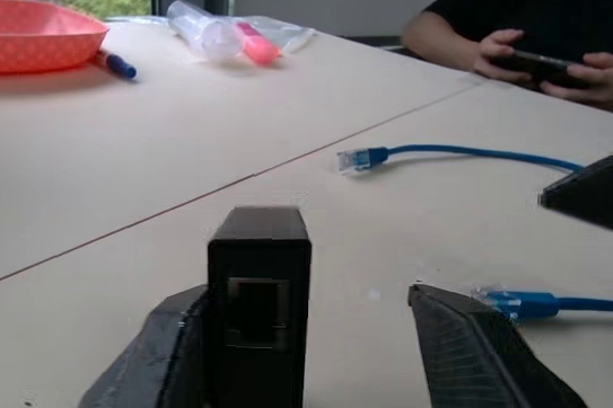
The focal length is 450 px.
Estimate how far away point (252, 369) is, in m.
0.09
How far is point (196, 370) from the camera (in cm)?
8.3
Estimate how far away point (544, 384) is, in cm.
6.3
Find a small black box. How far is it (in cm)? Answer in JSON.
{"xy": [261, 249], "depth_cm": 8.5}
